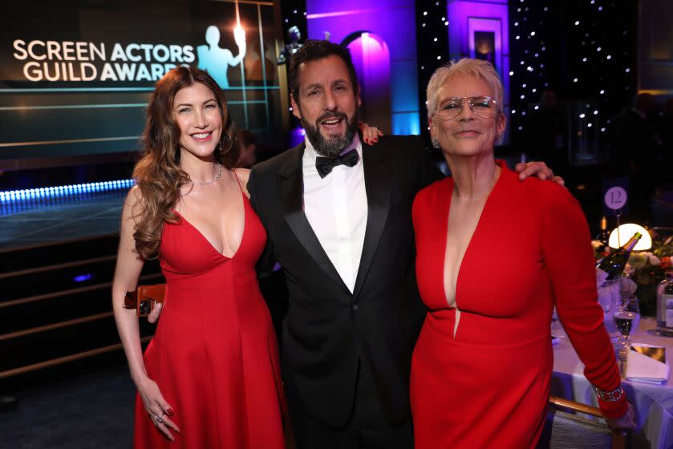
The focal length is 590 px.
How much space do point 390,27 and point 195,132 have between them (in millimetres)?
8749

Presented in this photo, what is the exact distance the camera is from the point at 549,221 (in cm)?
153

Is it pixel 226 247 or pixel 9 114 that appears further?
pixel 9 114

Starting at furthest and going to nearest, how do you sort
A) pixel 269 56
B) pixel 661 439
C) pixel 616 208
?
1. pixel 269 56
2. pixel 616 208
3. pixel 661 439

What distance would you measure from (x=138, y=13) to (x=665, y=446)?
9.33 m

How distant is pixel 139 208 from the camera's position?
2109 mm

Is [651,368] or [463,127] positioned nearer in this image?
[463,127]

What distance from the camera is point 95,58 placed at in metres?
8.80

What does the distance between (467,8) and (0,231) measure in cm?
847

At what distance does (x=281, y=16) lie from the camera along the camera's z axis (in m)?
8.48

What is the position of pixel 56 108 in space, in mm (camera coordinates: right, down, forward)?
(-4085, -1691, 8672)

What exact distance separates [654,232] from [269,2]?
866 cm

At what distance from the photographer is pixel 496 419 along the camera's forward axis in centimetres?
160

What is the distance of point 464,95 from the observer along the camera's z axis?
164 centimetres

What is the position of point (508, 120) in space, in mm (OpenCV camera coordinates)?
(3389, -2051, 11734)

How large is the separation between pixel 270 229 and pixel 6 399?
318 centimetres

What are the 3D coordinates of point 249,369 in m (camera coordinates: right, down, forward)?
(-0.31, 0.51, 2.09)

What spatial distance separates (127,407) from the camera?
405 cm

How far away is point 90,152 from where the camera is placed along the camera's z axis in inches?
359

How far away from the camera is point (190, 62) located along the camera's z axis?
965cm

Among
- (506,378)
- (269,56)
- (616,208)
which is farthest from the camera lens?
(269,56)

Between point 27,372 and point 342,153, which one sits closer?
point 342,153

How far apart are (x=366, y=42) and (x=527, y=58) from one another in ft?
10.6
